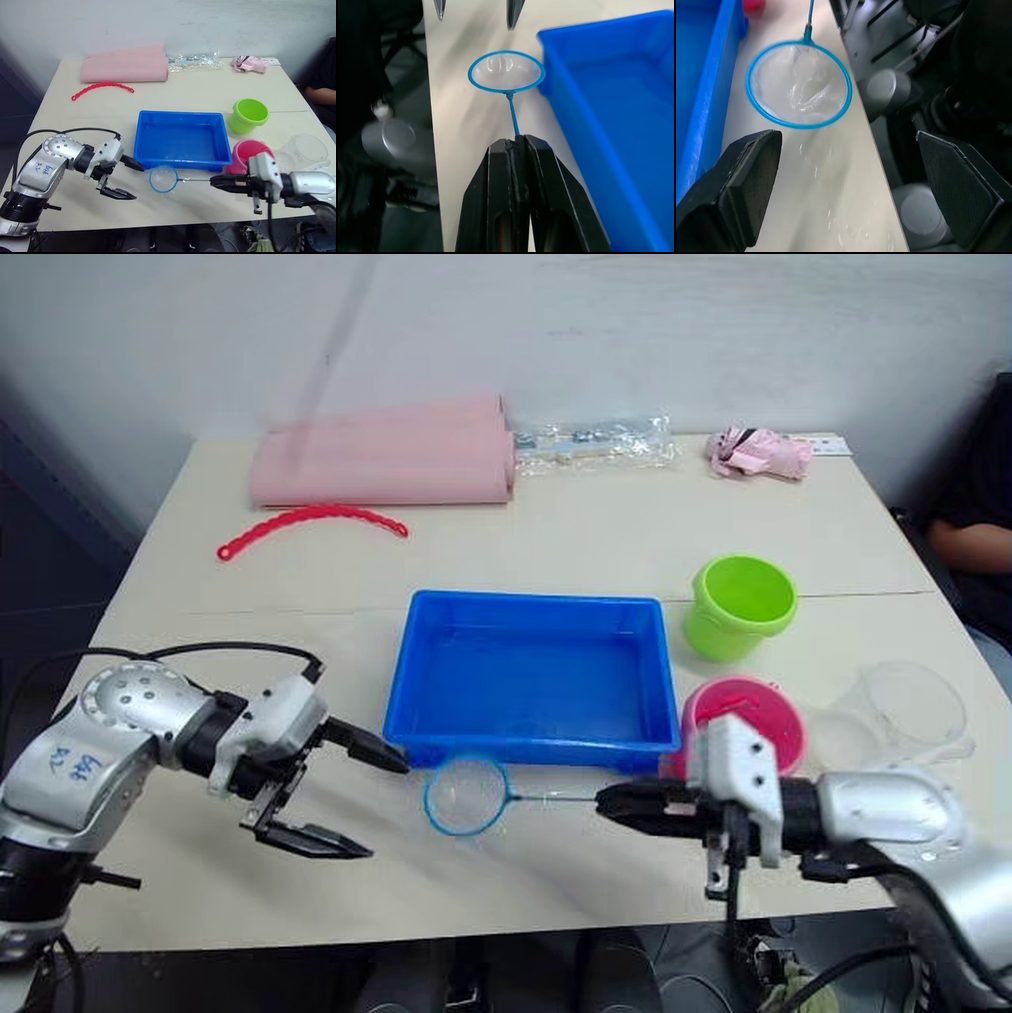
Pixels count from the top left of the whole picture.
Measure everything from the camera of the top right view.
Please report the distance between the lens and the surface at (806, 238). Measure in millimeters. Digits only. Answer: 185
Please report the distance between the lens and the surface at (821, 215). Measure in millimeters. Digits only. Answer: 198
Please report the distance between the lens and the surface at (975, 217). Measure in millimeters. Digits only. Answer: 63
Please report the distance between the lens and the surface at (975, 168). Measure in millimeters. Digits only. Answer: 64
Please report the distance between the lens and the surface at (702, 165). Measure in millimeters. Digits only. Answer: 135
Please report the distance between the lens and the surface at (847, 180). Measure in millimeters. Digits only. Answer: 221
